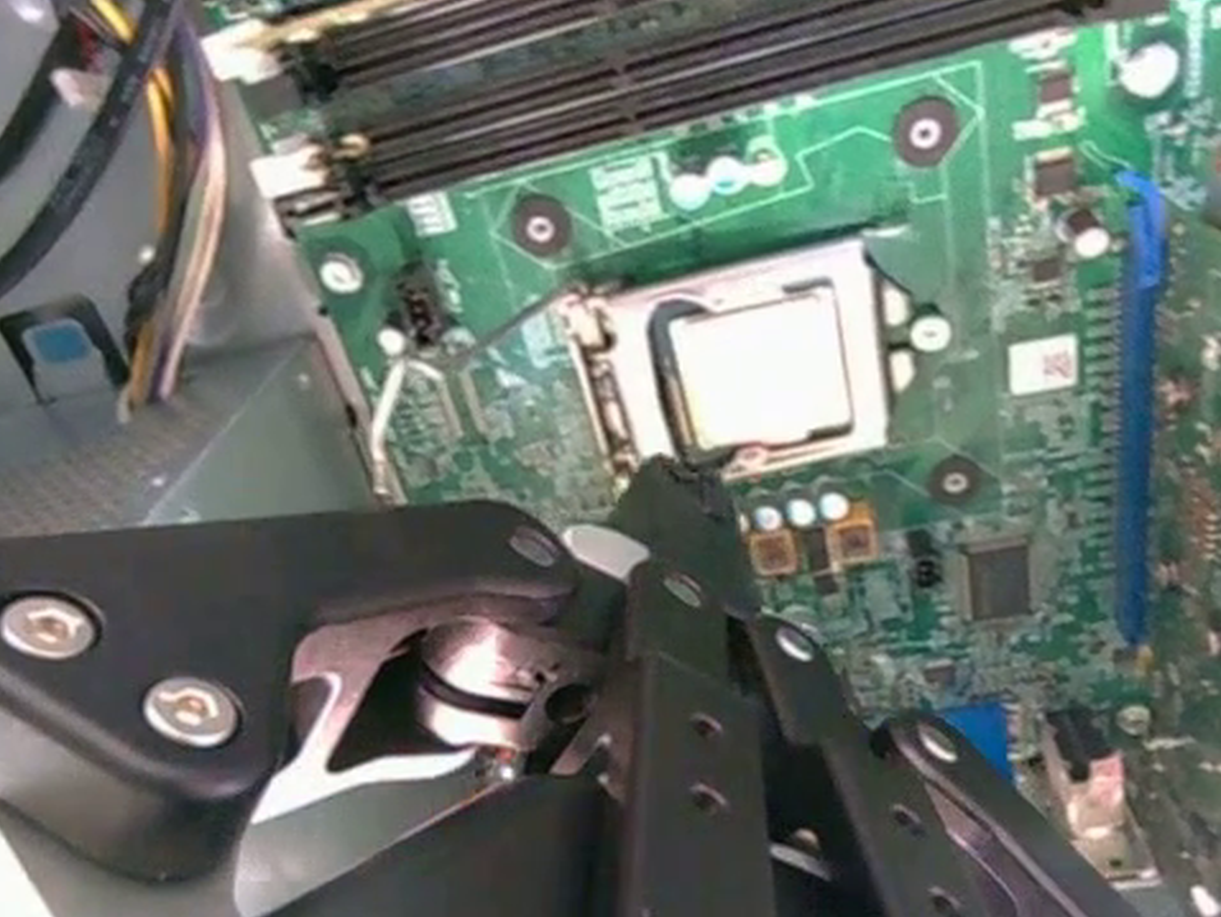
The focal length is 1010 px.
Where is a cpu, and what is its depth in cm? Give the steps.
Location: (775, 371)
Edge pixels: (676, 395), (843, 355)
Apparent size = sqrt((843 - 676)^2 + (395 - 355)^2) = 172 px
Physical size: about 3.5 cm
Depth = focal length * physical size / apparent size = 1010 * 3.5 / 172 = 20.6 cm
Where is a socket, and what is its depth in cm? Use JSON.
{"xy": [611, 366], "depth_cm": 21.3}
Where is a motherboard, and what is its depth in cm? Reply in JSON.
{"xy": [1007, 266], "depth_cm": 20.1}
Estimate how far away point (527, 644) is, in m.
0.11
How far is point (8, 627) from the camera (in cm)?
7.1
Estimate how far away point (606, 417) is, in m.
0.22
